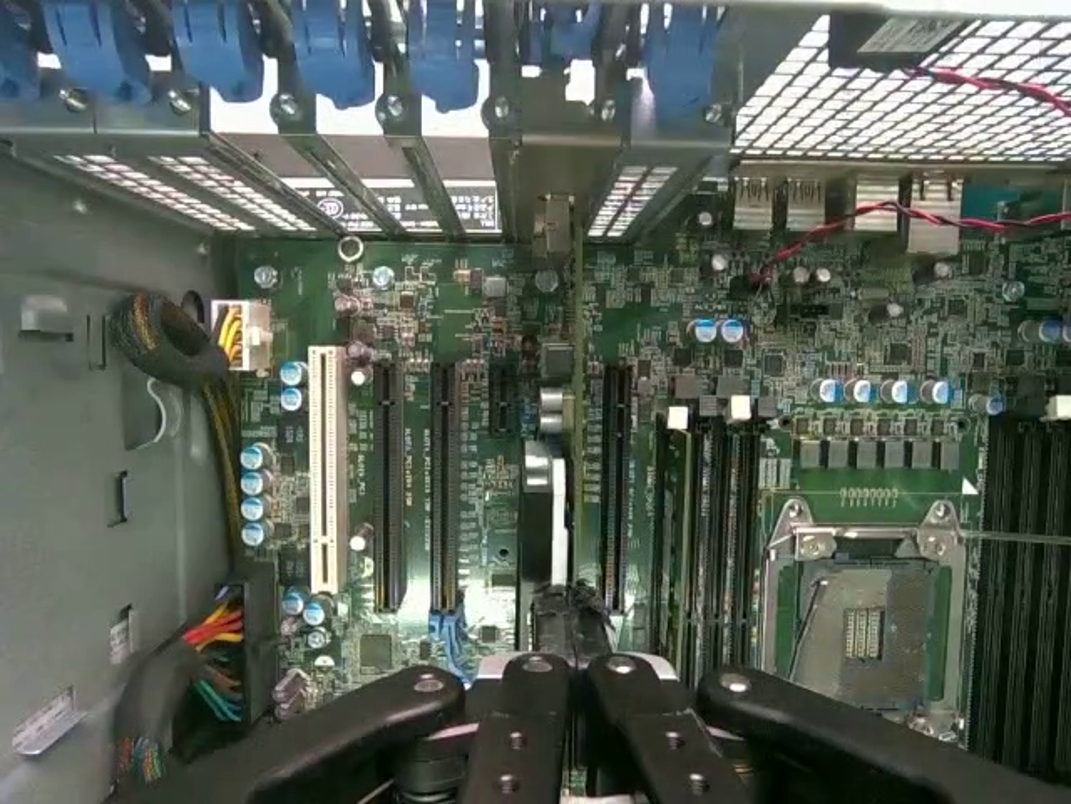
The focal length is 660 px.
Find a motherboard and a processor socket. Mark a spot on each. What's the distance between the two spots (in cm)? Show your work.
Motherboard: at (486, 535), depth ~ 24.0 cm
Processor socket: at (862, 612), depth ~ 24.3 cm
Gap in the image plane ~ 14.3 cm
Depth gap = 24.3 - 24.0 = 0.3 cm
Distance = sqrt(gap in the image plane**2 + depth gap**2) = sqrt(14.3**2 + 0.3**2) = 14.3 cm
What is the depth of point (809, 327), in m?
0.237
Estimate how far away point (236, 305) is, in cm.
21.2
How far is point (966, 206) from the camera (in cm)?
22.6
